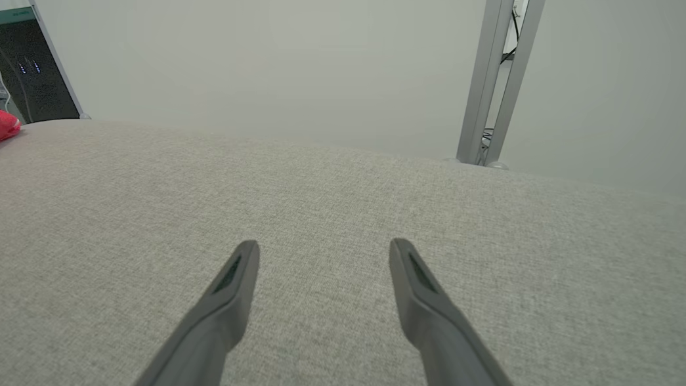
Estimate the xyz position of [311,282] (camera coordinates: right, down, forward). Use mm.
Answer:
(-15, 43, 150)

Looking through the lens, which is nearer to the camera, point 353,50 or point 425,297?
point 425,297

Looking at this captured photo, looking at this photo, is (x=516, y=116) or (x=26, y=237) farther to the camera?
(x=516, y=116)

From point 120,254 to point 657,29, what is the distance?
0.600 m

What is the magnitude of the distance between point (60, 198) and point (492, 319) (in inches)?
11.37

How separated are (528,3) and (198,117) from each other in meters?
0.636

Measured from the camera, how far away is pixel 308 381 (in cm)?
10.9

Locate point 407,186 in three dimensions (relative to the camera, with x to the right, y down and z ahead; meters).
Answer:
(0.046, -0.005, 0.237)

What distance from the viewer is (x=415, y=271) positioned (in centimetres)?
9.1

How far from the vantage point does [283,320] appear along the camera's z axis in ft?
0.431

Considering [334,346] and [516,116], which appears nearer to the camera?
[334,346]

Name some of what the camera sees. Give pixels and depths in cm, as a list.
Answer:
- metal post (495, 54): 48.4 cm

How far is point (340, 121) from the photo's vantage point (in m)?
0.607

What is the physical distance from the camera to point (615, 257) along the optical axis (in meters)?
0.171

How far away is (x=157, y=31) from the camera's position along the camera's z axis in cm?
65.1

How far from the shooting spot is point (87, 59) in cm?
75.8

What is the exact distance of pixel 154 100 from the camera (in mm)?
746

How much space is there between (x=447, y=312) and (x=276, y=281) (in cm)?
9.4
